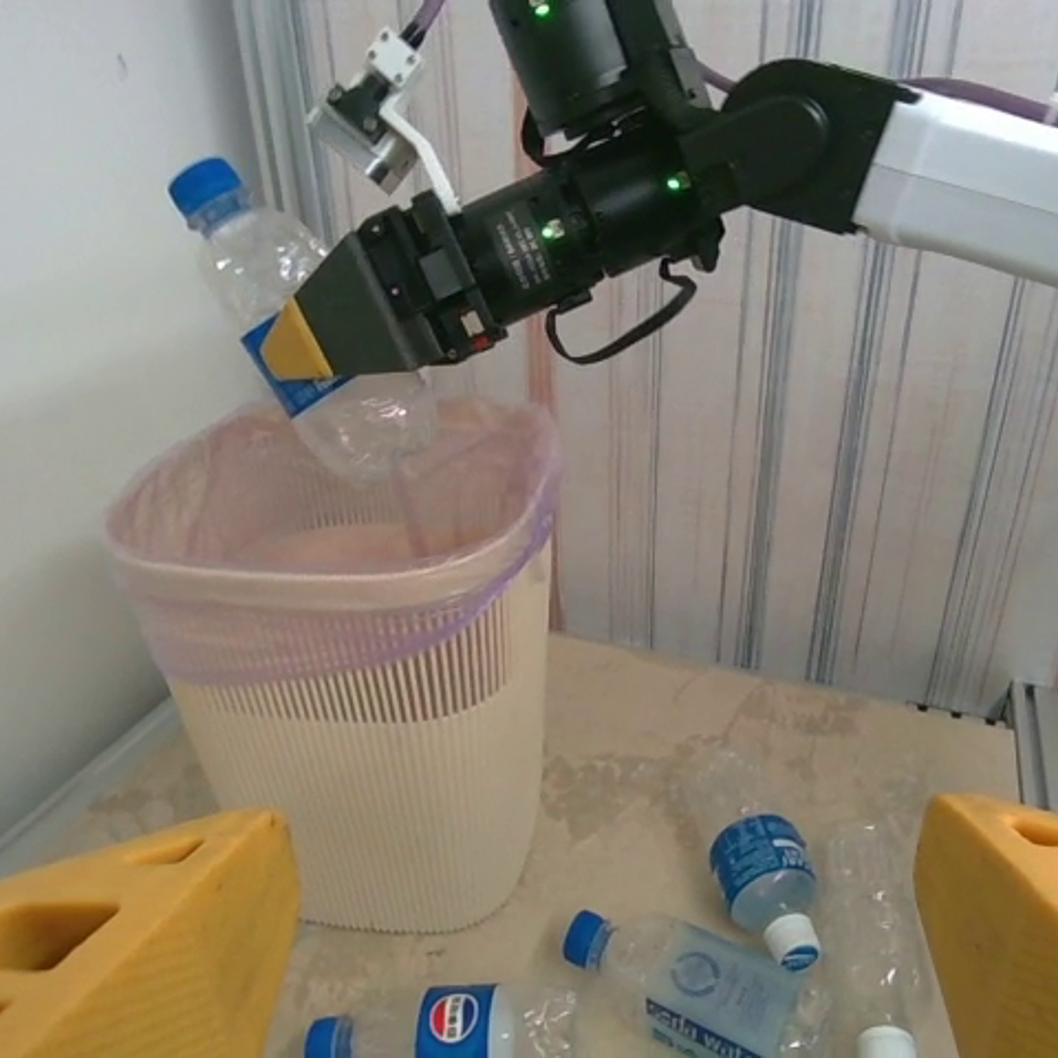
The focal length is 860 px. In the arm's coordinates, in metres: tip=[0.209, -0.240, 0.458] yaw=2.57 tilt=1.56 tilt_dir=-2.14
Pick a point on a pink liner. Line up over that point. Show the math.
Pink liner: at (225, 616)
Spot straight below the gripper: below the image
Error right in the image ≈ -0.194 m
Error up in the image ≈ 0.298 m
Image right, in the arm's axes = (cos(yaw), sin(yaw)) = (cos(2.57), sin(2.57)) = (-0.841, 0.541)
Image up, in the arm's axes = (-sin(yaw), cos(yaw)) = (-0.541, -0.841)
Move = error right × image right + error up × image up = -0.194 × (-0.841, 0.541) + 0.298 × (-0.541, -0.841) = (0.002, -0.356) m
Target = tip + move = (0.209, -0.240) + (0.002, -0.356) = (0.211, -0.596) m
Length of the move = √(0.002² + (-0.356)²) = 0.356 m
Lined up already (within 0.02 m)? 0.356 ≥ 0.02, so no
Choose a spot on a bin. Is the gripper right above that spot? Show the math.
Bin: at (362, 761)
Spot straight below the gripper: below the image
Error right in the image ≈ -0.143 m
Error up in the image ≈ 0.309 m
Image right, in the arm's axes = (cos(yaw), sin(yaw)) = (cos(2.57), sin(2.57)) = (-0.841, 0.541)
Image up, in the arm's axes = (-sin(yaw), cos(yaw)) = (-0.541, -0.841)
Move = error right × image right + error up × image up = -0.143 × (-0.841, 0.541) + 0.309 × (-0.541, -0.841) = (-0.047, -0.337) m
Target = tip + move = (0.209, -0.240) + (-0.047, -0.337) = (0.162, -0.577) m
Length of the move = √((-0.047)² + (-0.337)²) = 0.340 m
Lined up (within 0.02 m)? 0.340 ≥ 0.02, so no
